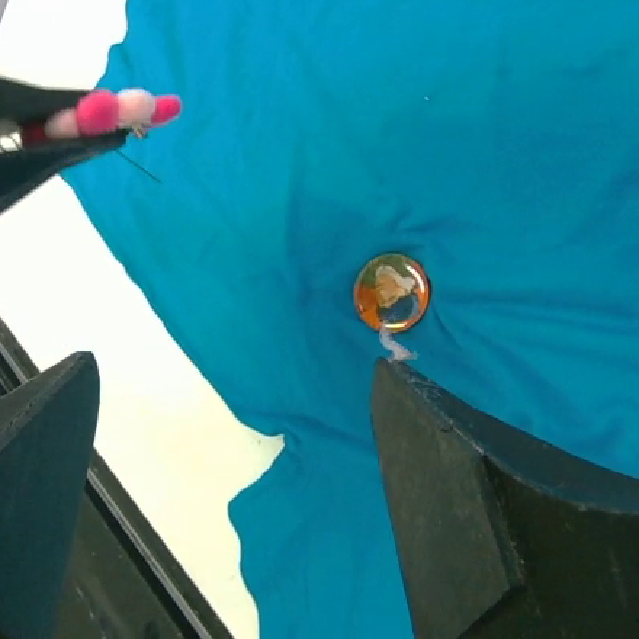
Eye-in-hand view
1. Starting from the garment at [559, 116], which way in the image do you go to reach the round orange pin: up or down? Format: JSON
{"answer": "down"}
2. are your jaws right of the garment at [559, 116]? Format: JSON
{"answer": false}
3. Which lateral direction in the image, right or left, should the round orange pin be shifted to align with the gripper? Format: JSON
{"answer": "left"}
